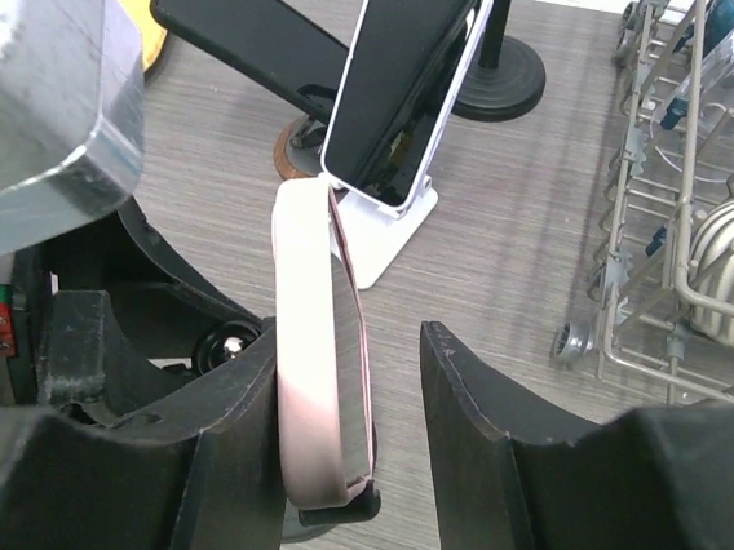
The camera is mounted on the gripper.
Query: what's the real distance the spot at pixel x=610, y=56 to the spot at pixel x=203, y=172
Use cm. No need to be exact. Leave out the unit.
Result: 41
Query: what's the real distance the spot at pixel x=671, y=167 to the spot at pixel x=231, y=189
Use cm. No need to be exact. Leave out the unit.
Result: 36
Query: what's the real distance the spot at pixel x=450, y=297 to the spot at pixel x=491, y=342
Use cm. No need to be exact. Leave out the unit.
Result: 4
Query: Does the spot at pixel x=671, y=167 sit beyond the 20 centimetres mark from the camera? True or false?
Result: true
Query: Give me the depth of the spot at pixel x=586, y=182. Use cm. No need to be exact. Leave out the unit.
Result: 42
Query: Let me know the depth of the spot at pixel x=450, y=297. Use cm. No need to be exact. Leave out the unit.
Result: 38
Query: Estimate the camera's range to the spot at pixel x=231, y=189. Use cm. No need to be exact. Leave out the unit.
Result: 44
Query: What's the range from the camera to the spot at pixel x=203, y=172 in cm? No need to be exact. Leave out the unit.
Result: 45
